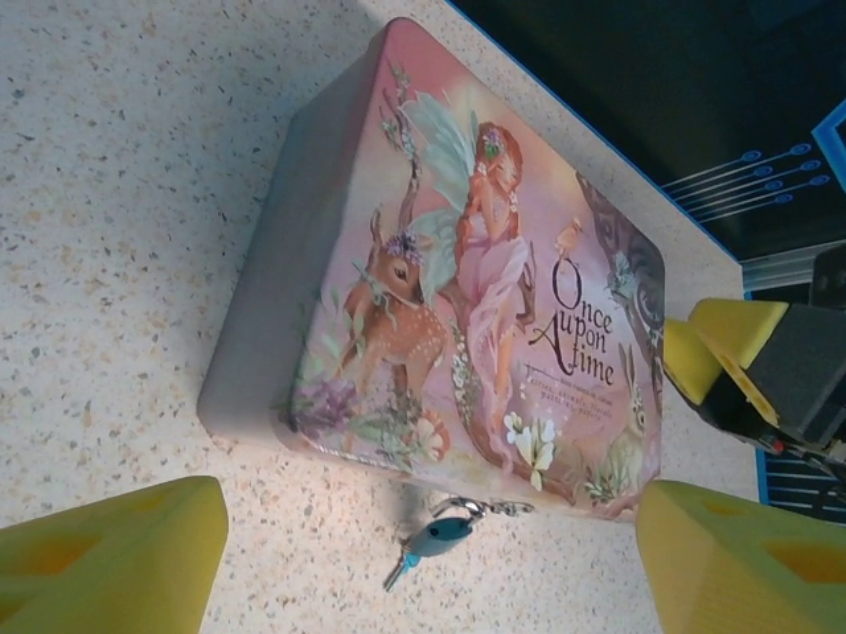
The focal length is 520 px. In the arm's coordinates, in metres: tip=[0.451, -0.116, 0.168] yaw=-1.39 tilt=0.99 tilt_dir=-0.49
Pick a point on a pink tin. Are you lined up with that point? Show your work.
Pink tin: pixel (450, 304)
Going straight down, the gripper lands at: (164, 468)
Gap right in the picture ≈ 0.074 m
Gap up in the picture ≈ 0.065 m
Picture right, in the arm's axes = (cos(yaw), sin(yaw)) = (cos(-1.39), sin(-1.39)) = (0.180, -0.984)
Picture up, in the arm's axes = (-sin(yaw), cos(yaw)) = (0.984, 0.180)
Move = gap right × picture right + gap up × picture up = 0.074 × (0.180, -0.984) + 0.065 × (0.984, 0.180) = (0.077, -0.061) m
Goal = tip + move = (0.451, -0.116) + (0.077, -0.061) = (0.528, -0.177) m
Length of the move = √(0.077² + (-0.061)²) = 0.098 m
Lined up (within 0.02 m)? 0.098 ≥ 0.02, so no
